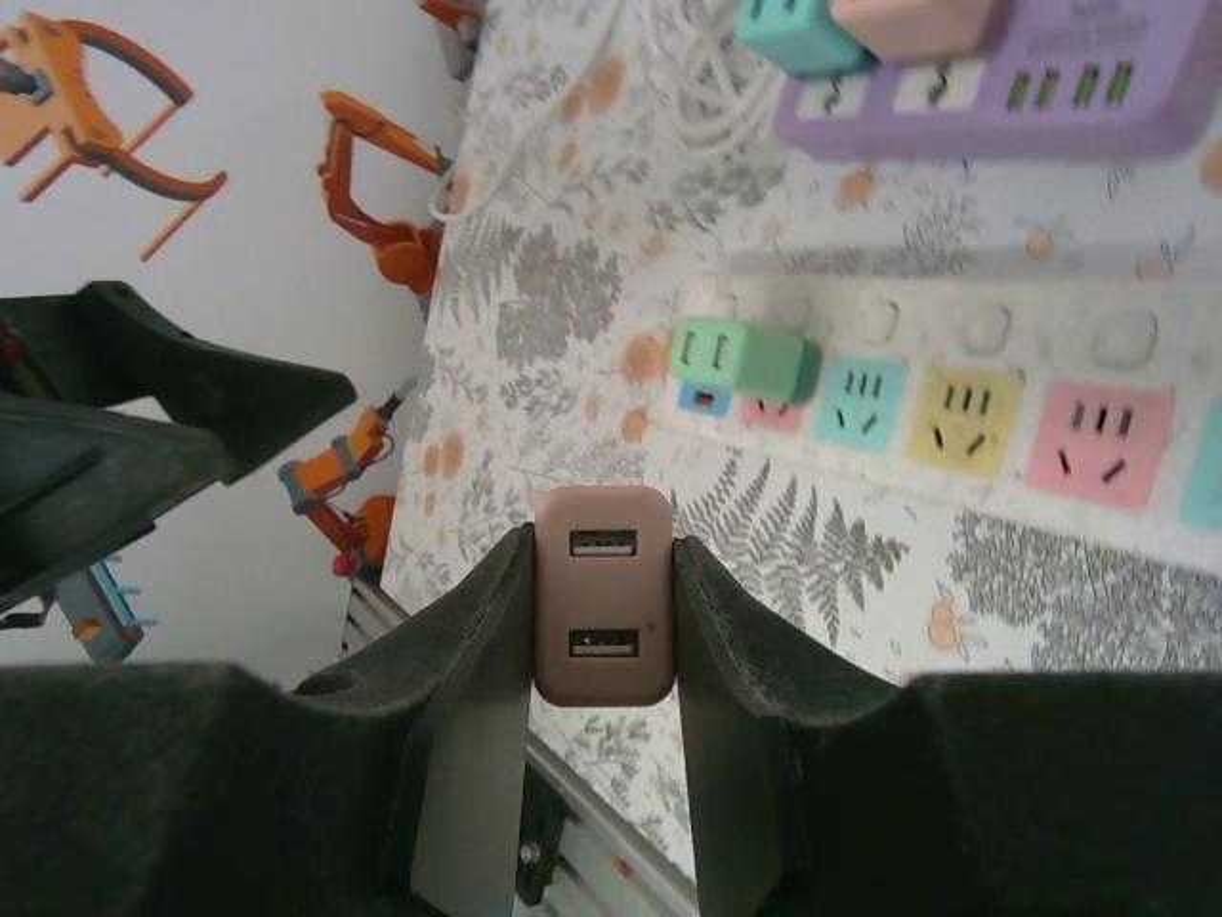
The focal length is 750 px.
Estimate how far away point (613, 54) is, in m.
0.502
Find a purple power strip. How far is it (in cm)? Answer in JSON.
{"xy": [1089, 77], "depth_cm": 23.2}
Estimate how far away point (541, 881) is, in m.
0.062
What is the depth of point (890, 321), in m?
0.278
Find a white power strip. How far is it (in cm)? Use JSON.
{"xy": [1127, 335], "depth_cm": 21.6}
